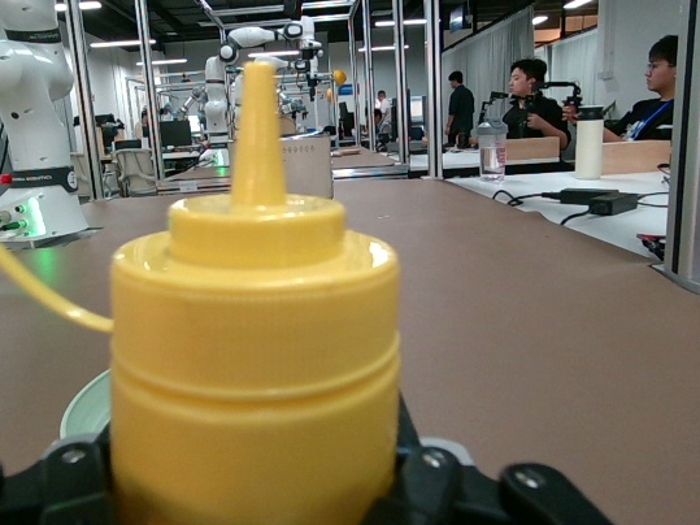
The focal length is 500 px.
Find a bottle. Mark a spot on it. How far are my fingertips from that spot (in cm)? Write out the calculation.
Where the fingertips would meet: at (272, 406), depth ~ 16.4 cm
Bottle: at (257, 364), depth ~ 8.5 cm
Ahead = object depth - fingertip depth = 8.5 - 16.4 = -7.9 cm
Right of the fingertips ~ 0.3 cm
Down from the fingertips ~ -3.6 cm
Straight-line distance = sqrt(ahead**2 + right**2 + down**2) = sqrt((-7.9)**2 + 0.3**2 + (-3.6)**2) = 8.7 cm
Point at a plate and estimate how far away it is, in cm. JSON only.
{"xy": [87, 412], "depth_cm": 32.4}
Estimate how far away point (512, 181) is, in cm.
153.2
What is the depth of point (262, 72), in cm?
10.6
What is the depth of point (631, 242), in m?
0.75
